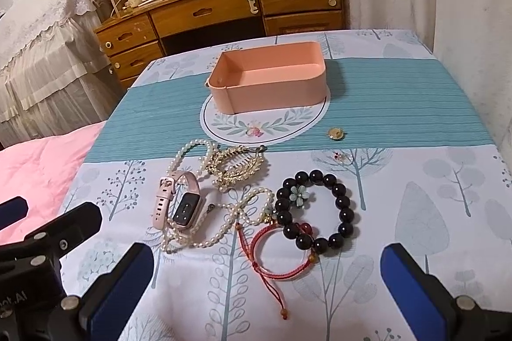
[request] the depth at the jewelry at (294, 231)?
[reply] 23.9 cm
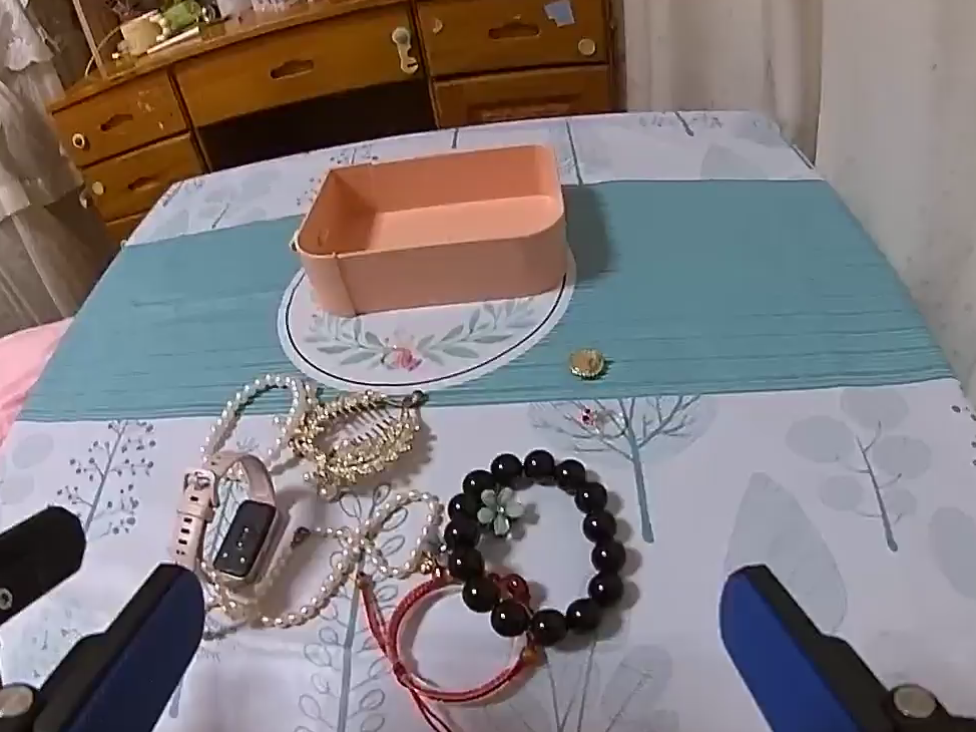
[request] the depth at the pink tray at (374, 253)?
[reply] 36.4 cm
